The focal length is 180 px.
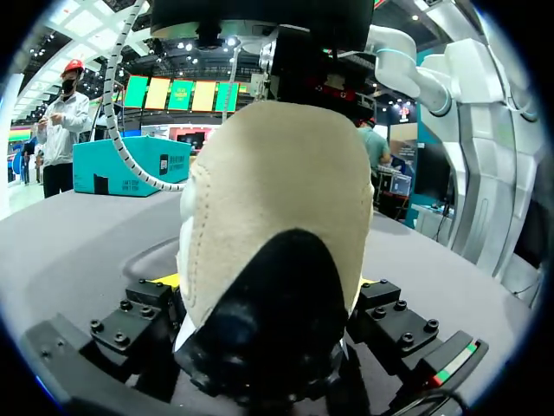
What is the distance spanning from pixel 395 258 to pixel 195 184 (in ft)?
0.816

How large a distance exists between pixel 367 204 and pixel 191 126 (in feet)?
17.315

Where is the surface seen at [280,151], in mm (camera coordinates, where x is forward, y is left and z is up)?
(62, -3, 20)

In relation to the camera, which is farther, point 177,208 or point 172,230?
point 177,208

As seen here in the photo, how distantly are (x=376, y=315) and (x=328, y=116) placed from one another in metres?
0.088

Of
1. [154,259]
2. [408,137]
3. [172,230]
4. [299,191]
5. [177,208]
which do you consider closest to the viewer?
[299,191]

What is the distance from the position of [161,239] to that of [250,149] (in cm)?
18.8

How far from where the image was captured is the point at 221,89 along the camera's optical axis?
163.52 inches

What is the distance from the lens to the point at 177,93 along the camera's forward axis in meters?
3.988

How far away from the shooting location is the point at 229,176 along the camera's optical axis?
60mm

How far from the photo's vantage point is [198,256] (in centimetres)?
5.7

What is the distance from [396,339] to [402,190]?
16.588 ft

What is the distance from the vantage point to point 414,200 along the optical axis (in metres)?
1.077

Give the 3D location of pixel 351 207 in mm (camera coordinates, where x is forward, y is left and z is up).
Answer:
(62, -29, 0)

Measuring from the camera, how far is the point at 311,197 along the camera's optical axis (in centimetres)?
6.1

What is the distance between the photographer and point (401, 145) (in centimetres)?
367.3

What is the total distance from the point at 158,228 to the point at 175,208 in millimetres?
97

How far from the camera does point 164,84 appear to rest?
379.1 centimetres

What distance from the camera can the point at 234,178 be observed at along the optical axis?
0.060 metres

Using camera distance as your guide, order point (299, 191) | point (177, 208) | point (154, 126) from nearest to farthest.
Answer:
1. point (299, 191)
2. point (177, 208)
3. point (154, 126)

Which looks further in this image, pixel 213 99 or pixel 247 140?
pixel 213 99

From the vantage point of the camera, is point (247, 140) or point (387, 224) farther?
point (387, 224)

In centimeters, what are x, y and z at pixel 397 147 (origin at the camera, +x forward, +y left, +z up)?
(380.8, -334.7, 157.6)
